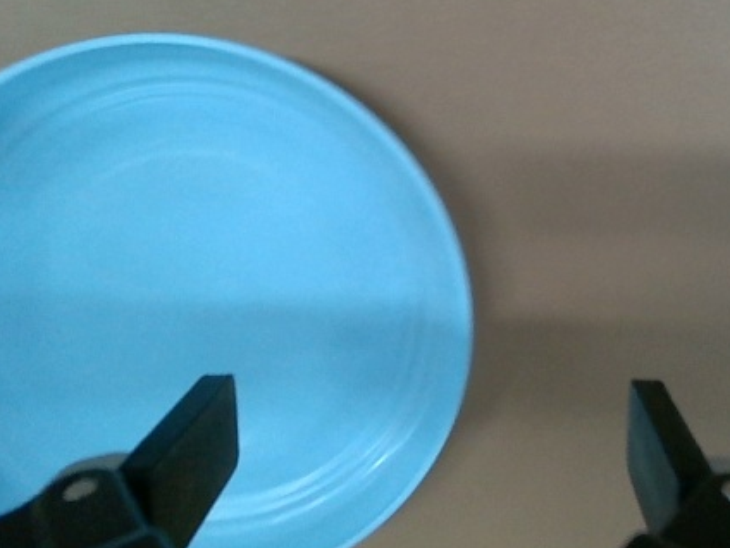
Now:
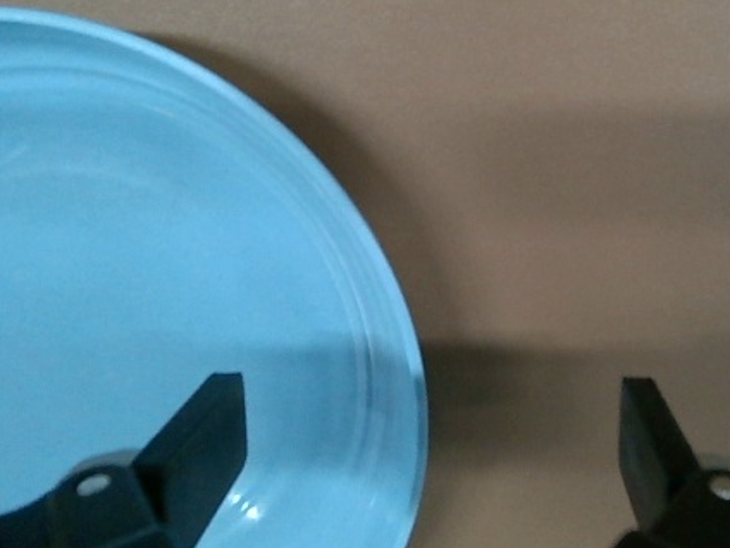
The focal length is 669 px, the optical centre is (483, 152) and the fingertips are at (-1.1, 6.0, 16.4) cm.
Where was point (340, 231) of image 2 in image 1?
[418, 215]
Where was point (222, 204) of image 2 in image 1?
[323, 186]
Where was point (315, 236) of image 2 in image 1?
[397, 218]
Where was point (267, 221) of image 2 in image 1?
[358, 202]
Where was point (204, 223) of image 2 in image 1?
[306, 200]
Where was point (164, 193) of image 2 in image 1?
[276, 175]
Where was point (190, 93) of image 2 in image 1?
[308, 99]
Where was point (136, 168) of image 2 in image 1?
[256, 154]
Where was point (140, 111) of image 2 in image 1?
[264, 110]
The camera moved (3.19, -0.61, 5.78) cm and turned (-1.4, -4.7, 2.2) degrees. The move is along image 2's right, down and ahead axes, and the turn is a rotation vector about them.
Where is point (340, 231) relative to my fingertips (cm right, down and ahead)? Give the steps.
Same point in image 1: (418, 215)
Lens distortion: small
With the camera's turn undone = (418, 215) rotated by (1.4, 4.7, -2.2) degrees = (475, 200)
Parallax in x = 475 - 340 = 135 px
Pixels from centre = 475 - 483 = -8 px
Depth = (focal length * move right - pixels from centre * move ahead) / parallax = (669 * 3.19 - (-8) * 5.78) / 135 = (2134.11 - (-46.24)) / 135 = 2180.35 / 135 = 16.2 cm
Right of the camera = (x - centre x) * depth / focal length = (340 - 483) * 16.2 / 669 = -3.5 cm
Down from the camera = (y - centre y) * depth / focal length = (231 - 152) * 16.2 / 669 = 1.9 cm
From the fingertips = (right, down, depth) - fingertips = (-3.5, 1.9, 16.2) - (-1.1, 6.0, 16.4) = (-2.4, -4.1, -0.2) cm
Would closing now pinch that exact spot? no
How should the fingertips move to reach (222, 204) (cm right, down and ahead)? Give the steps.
Same point in image 1: (323, 186)
Lens distortion: small
With the camera's turn undone = (323, 186) rotated by (1.4, 4.7, -2.2) degrees = (381, 174)
Parallax in x = 381 - 222 = 159 px
Pixels from centre = 381 - 483 = -102 px
Depth = (focal length * move right - pixels from centre * move ahead) / parallax = (669 * 3.19 - (-102) * 5.78) / 159 = (2134.11 - (-589.56)) / 159 = 2723.67 / 159 = 17.1 cm
Right of the camera = (x - centre x) * depth / focal length = (222 - 483) * 17.1 / 669 = -6.7 cm
Down from the camera = (y - centre y) * depth / focal length = (204 - 152) * 17.1 / 669 = 1.3 cm
From the fingertips = (right, down, depth) - fingertips = (-6.7, 1.3, 17.1) - (-1.1, 6.0, 16.4) = (-5.6, -4.7, 0.7) cm
Would closing now pinch that exact spot? no
